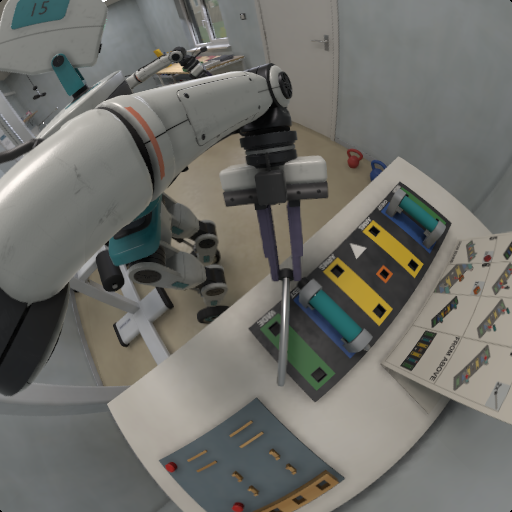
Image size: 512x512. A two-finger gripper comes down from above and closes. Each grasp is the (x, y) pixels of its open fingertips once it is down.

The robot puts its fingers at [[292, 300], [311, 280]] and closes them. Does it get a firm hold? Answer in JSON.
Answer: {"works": false, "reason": "off_balance"}

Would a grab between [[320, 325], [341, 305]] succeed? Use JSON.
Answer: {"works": true}

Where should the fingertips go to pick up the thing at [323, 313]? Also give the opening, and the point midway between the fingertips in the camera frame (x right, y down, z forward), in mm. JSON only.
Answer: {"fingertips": [[320, 325], [340, 304]], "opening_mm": 52, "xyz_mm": [133, 105, 363]}

